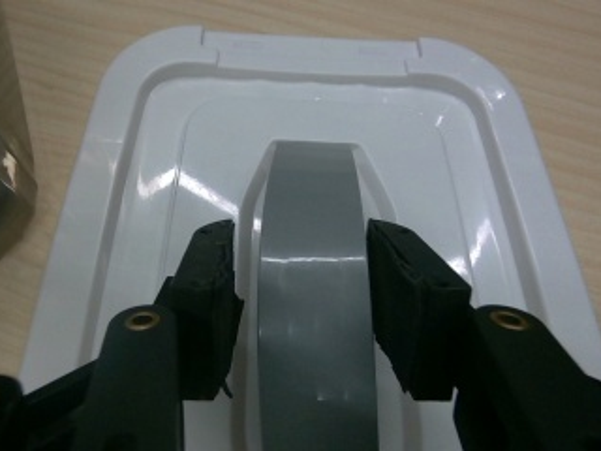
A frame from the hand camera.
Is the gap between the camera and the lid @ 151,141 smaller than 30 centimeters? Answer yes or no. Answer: Yes.
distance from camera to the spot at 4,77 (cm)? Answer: It's roughly 15.9 centimeters from the lens.
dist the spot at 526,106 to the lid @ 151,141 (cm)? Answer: Somewhere around 16.0 centimeters.
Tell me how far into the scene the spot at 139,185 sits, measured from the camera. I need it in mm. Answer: It's roughly 141 millimeters from the lens.
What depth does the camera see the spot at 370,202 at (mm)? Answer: About 152 millimeters.
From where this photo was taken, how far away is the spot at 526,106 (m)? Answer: I'd say 0.186 meters.
